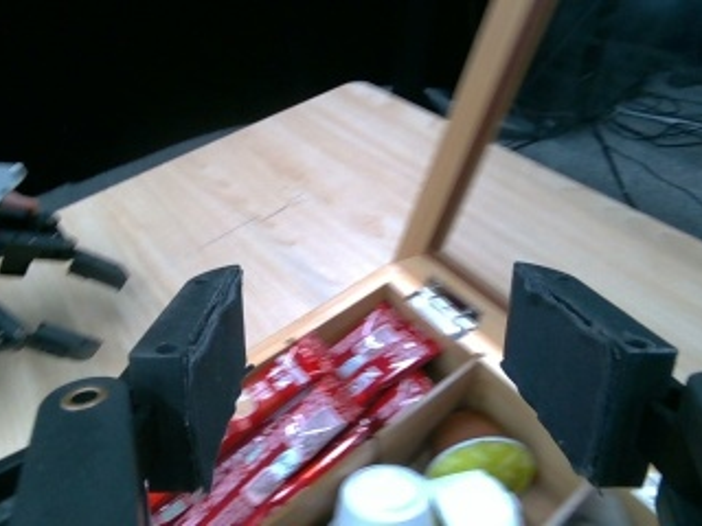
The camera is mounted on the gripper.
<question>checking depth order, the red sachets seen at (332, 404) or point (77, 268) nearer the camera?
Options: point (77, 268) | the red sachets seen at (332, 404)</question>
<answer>the red sachets seen at (332, 404)</answer>
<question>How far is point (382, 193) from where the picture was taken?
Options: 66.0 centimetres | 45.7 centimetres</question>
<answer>45.7 centimetres</answer>
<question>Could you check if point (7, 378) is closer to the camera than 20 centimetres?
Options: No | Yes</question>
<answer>No</answer>
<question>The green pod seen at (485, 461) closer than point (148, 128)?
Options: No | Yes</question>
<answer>Yes</answer>
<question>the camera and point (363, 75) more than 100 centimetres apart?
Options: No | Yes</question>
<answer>Yes</answer>
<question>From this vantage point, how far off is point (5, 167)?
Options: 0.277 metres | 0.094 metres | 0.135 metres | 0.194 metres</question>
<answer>0.277 metres</answer>
